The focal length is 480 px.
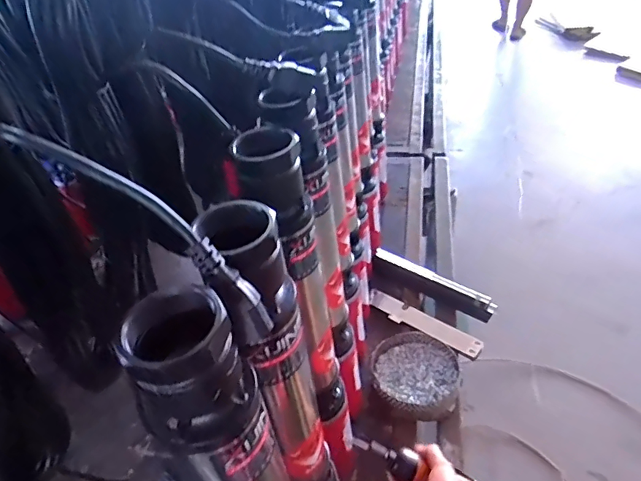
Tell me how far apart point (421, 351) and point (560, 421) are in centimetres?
105.5

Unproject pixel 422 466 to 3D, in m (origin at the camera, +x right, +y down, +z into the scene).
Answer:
(0.130, 0.288, 0.614)

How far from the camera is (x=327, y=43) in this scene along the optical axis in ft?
1.73

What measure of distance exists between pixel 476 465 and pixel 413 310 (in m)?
0.84

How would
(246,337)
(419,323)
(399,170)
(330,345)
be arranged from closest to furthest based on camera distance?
(246,337)
(330,345)
(419,323)
(399,170)

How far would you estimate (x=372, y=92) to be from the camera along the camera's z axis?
102.2 cm

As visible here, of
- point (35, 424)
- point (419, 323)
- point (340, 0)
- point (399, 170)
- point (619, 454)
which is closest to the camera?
point (35, 424)

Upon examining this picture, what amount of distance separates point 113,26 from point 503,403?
163.9 cm

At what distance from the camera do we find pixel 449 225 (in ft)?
4.11

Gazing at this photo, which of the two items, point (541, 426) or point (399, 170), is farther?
point (541, 426)

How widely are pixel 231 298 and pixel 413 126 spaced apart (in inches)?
55.96

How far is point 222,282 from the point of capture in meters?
0.27

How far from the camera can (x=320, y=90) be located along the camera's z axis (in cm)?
54.4

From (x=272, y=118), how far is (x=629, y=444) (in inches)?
65.02

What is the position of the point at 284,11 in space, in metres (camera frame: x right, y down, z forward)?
(-0.043, -0.273, 0.567)

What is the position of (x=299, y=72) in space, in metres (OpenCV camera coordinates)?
(-0.018, -0.147, 0.417)

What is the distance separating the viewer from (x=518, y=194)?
2535 millimetres

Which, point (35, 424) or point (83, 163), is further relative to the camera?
point (35, 424)

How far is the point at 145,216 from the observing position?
448mm

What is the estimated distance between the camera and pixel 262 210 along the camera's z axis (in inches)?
12.01

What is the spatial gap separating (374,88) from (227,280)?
2.718ft

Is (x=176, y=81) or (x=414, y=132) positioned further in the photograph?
(x=414, y=132)

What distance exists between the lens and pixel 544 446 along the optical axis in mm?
1524
